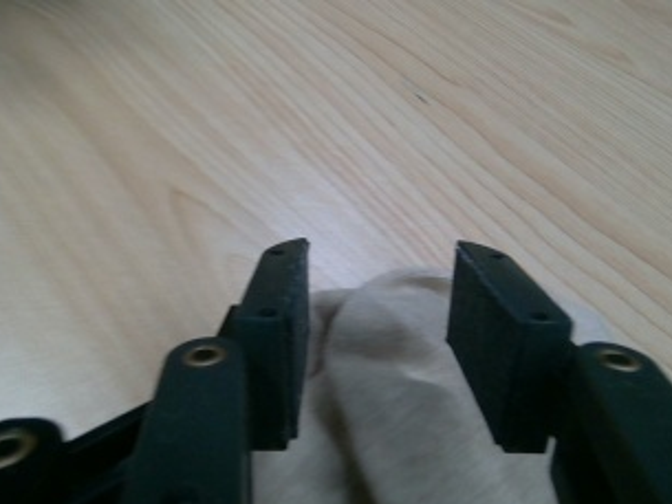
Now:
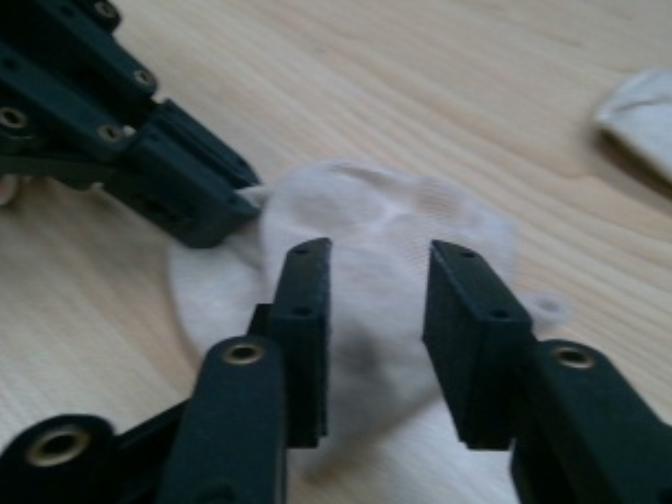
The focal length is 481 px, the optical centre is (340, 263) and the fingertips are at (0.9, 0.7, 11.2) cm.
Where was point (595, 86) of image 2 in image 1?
out of view
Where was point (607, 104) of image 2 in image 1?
out of view
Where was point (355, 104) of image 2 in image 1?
[459, 176]
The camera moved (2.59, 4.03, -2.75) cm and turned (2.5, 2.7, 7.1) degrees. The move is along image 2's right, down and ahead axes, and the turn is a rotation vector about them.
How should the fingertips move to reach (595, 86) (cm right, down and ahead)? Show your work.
Same point in image 1: out of view, so can't triangulate
Depth ≈ 24.0 cm
Right of the camera ≈ 12.9 cm
Down from the camera ≈ -8.9 cm
Offset = (right, down, depth) − fingertips = (12.9, -8.9, 24.0) − (0.9, 0.7, 11.2) = (12.0, -9.6, 12.8) cm
Is that point where the fingertips would close? no
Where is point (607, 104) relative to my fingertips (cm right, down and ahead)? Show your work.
Same point in image 1: out of view, so can't triangulate
Depth ≈ 20.8 cm
Right of the camera = (x − centre x) × depth ÷ focal length = (607 − 340) × 20.8 ÷ 481 = 11.5 cm
Down from the camera = (y − centre y) × depth ÷ focal length = (104 − 263) × 20.8 ÷ 481 = -6.9 cm
Offset = (right, down, depth) − fingertips = (11.5, -6.9, 20.8) − (0.9, 0.7, 11.2) = (10.6, -7.6, 9.6) cm
Is that point where the fingertips would close? no
